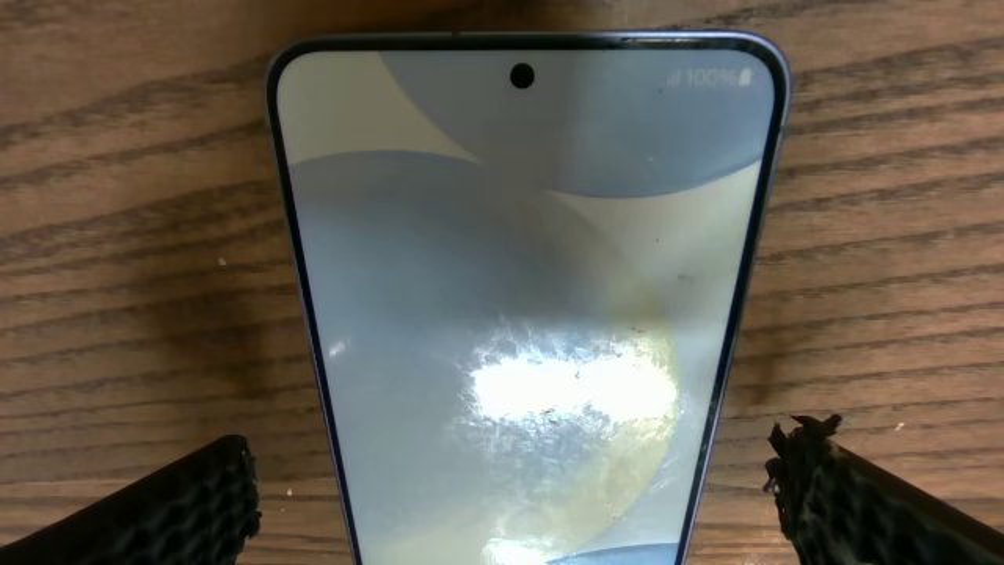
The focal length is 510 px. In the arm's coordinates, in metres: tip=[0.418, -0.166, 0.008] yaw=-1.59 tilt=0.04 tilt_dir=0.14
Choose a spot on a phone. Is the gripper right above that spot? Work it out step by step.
Phone: pixel (526, 316)
Going straight down, the gripper lands at: (498, 444)
Error right in the image ≈ 0.004 m
Error up in the image ≈ 0.029 m
Image right, in the arm's axes = (cos(yaw), sin(yaw)) = (cos(-1.59), sin(-1.59)) = (-0.019, -1.000)
Image up, in the arm's axes = (-sin(yaw), cos(yaw)) = (1.000, -0.019)
Move = error right * image right + error up * image up = 0.004 * (-0.019, -1.000) + 0.029 * (1.000, -0.019) = (0.029, -0.005) m
New position = tip + move = (0.418, -0.166) + (0.029, -0.005) = (0.447, -0.171) m
Length of the move = sqrt(0.029^2 + (-0.005)^2) = 0.029 m
Lined up (within 0.02 m)? 0.029 >= 0.02, so no
